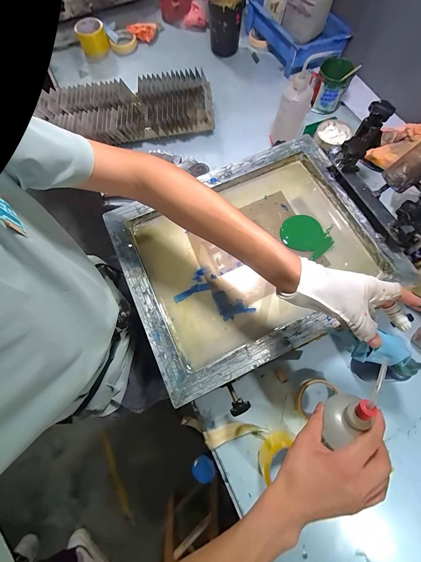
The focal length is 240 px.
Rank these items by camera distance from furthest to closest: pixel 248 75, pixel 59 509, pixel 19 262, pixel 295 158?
pixel 59 509
pixel 248 75
pixel 295 158
pixel 19 262

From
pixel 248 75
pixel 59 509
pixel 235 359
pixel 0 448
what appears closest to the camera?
pixel 0 448

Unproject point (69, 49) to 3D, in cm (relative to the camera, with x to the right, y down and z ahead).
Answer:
(-51.4, -84.3, 88.4)

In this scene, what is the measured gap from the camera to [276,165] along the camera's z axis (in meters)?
0.56

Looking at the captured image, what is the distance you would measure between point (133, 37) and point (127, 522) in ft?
6.41

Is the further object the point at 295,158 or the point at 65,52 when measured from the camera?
the point at 65,52

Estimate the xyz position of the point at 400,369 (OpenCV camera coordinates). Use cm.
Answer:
(31.4, 14.6, 40.0)

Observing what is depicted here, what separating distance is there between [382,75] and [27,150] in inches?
59.68

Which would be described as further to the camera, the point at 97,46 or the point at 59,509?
the point at 59,509

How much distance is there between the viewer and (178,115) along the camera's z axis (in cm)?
66.6

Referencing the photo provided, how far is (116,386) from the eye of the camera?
517 millimetres

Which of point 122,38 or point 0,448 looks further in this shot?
point 122,38

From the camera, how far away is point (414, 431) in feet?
1.56

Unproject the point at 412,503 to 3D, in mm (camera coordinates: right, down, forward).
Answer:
(374, 413, 449)

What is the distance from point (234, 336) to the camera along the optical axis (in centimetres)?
44.6

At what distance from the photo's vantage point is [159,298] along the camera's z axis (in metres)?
0.47

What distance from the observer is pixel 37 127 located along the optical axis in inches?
9.86

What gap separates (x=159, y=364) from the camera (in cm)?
40.6

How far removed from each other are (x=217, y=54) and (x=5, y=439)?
1195 millimetres

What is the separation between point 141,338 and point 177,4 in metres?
1.23

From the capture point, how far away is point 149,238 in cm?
52.1

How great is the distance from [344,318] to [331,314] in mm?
15

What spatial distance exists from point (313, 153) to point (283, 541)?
662mm
